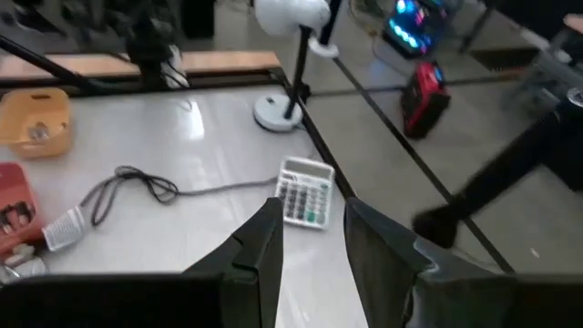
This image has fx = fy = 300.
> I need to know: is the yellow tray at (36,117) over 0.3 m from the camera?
Yes.
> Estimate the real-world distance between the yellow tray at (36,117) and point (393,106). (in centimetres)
207.0
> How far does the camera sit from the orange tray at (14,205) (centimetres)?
52.4
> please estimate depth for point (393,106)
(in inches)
86.6
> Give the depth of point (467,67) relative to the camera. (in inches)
107.7
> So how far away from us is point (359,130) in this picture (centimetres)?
197.0
